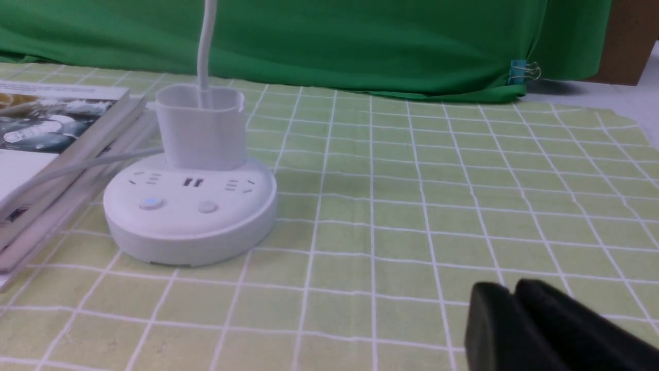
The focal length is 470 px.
Q: Estimate how far from the lens pixel <170, 144> is. Tell me briefly.
A: It's 39.4 cm away.
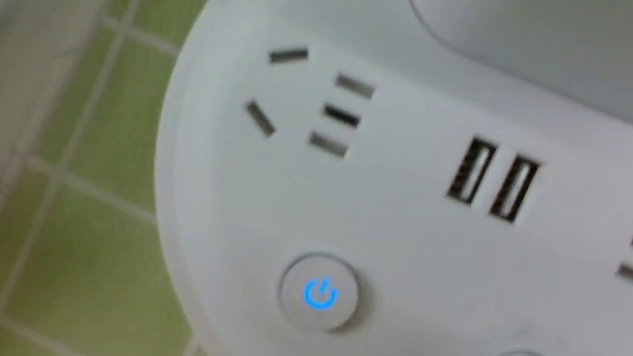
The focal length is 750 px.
Q: Estimate how far from the lens pixel <100, 187> is. Tell me briefly.
A: It's 18.1 cm away.
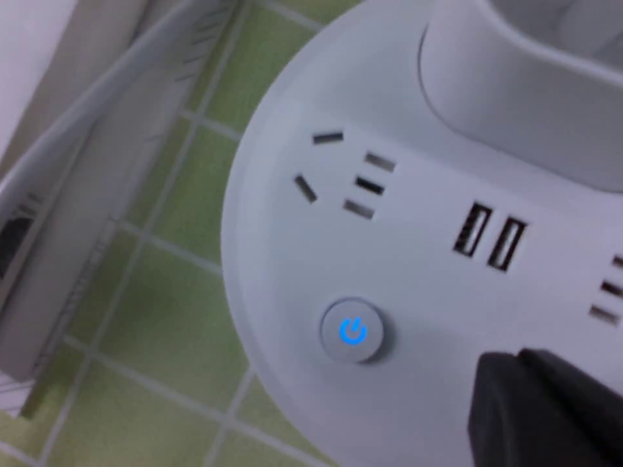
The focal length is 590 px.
Q: Estimate how far from the lens pixel <97, 397> is. Tell me briefly.
A: It's 18.1 cm away.
